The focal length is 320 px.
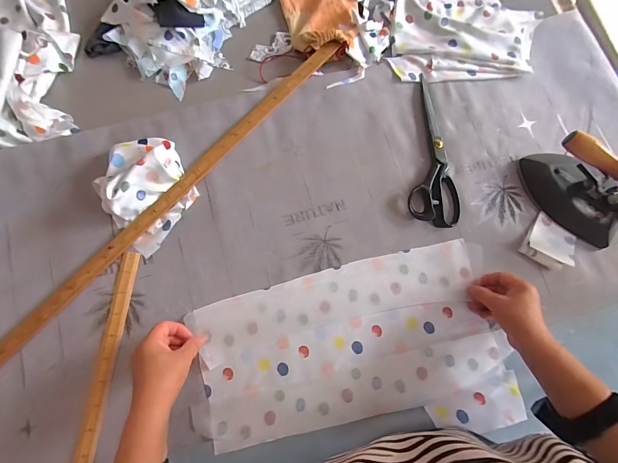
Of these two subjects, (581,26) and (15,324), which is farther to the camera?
(581,26)

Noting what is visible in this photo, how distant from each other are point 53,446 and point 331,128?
67.9cm

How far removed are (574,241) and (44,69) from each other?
1.015 meters

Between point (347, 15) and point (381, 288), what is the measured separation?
0.545 metres

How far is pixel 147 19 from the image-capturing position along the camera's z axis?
2.083 feet

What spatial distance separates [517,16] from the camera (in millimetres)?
669

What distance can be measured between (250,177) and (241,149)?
0.055 meters

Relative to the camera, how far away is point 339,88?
0.621 metres

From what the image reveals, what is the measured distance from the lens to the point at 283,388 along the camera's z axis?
0.507 meters

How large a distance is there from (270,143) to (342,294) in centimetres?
29.9

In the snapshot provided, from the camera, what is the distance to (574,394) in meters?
0.370

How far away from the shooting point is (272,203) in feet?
1.881

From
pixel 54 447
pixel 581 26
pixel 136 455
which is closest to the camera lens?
pixel 136 455

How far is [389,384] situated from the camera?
49.9 centimetres

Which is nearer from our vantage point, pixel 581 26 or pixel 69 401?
pixel 69 401

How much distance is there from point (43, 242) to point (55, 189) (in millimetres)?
92

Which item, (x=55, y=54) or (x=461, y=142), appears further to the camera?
(x=55, y=54)

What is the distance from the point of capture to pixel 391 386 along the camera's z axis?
498mm

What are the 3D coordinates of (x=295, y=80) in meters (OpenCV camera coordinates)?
(-0.024, -0.289, 0.626)

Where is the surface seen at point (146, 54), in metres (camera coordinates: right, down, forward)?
(-0.313, -0.342, 0.651)

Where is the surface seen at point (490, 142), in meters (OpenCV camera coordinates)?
(0.341, -0.167, 0.591)

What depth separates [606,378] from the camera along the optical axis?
501 millimetres

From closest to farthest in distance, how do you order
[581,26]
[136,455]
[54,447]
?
[136,455], [54,447], [581,26]
